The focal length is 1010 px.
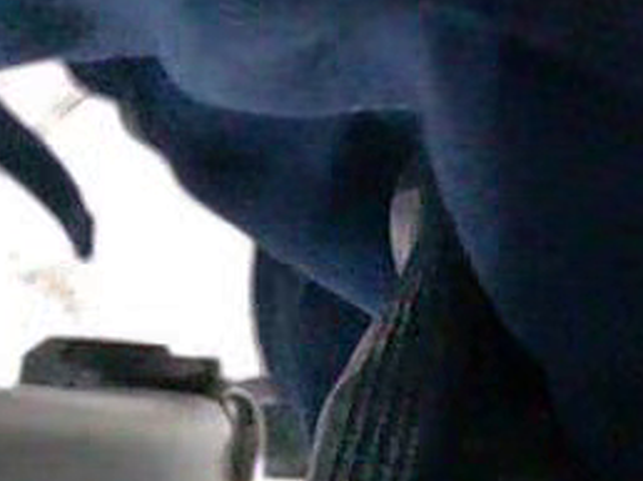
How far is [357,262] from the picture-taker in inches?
4.47

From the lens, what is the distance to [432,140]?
0.06 meters

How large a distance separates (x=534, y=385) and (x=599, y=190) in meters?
0.01

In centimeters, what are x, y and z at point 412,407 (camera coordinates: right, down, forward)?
(0.5, 1.0, 6.0)

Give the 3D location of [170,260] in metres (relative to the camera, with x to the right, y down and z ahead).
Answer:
(-0.113, 0.013, 0.823)

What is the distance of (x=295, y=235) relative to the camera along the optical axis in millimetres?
118

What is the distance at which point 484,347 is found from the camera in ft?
0.20

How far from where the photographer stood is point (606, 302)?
5.9 cm

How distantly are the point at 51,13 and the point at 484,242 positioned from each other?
0.05 m

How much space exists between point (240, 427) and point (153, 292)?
1.144ft

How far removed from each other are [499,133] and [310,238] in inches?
2.36

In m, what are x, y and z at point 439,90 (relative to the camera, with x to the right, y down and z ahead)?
(0.007, -0.009, 0.060)

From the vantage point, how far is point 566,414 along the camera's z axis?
0.200ft

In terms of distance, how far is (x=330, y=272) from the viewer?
4.63 inches

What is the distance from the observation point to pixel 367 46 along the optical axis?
6.5 centimetres

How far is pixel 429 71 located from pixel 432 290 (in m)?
0.01

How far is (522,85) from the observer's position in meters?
0.06
